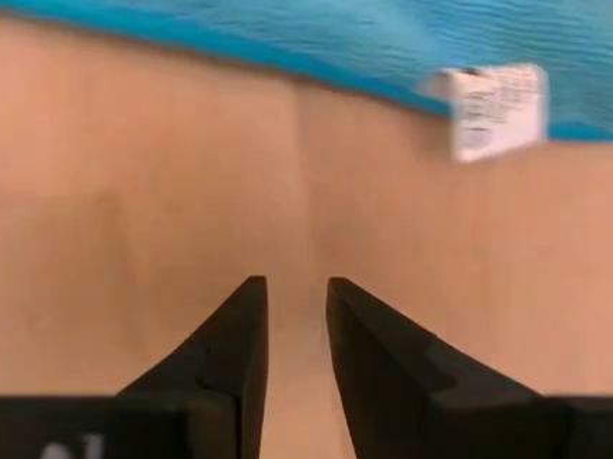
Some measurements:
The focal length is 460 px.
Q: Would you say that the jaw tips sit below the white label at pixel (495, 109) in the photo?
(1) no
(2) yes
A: 2
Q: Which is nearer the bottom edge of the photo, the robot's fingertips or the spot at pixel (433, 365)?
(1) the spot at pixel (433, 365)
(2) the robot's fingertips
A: 1
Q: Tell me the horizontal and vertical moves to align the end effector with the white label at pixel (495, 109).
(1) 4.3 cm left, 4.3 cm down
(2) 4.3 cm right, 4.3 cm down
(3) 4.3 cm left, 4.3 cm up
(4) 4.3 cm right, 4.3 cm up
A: 4
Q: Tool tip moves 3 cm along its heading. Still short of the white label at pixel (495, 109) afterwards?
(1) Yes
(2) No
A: 2
